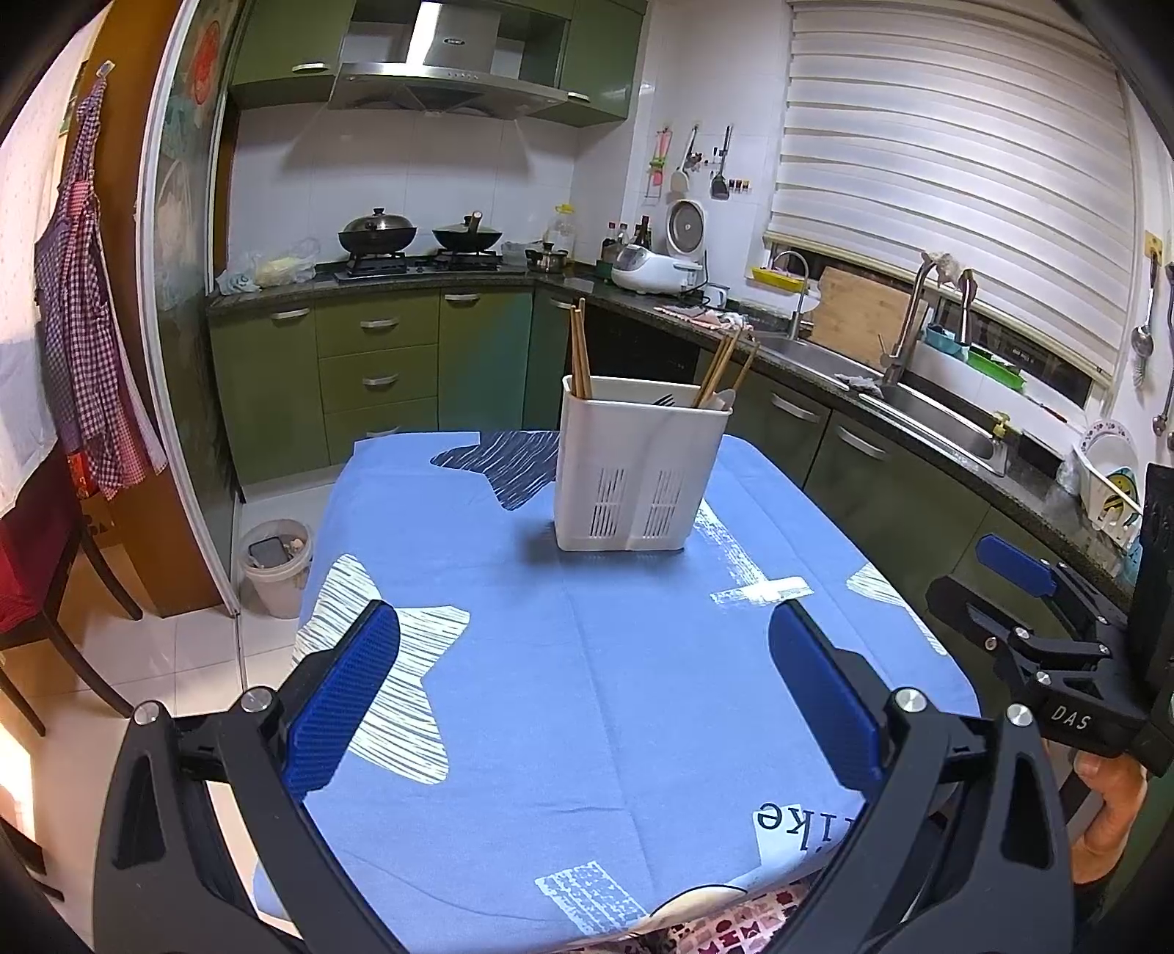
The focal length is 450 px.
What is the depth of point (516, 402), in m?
1.949
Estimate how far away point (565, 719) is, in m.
0.275
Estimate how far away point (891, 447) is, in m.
0.739
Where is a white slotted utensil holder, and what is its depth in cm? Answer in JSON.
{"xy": [635, 470], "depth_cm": 38.5}
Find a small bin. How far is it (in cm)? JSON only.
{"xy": [276, 562], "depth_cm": 101.9}
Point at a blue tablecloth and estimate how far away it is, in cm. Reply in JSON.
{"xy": [588, 661], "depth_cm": 32.1}
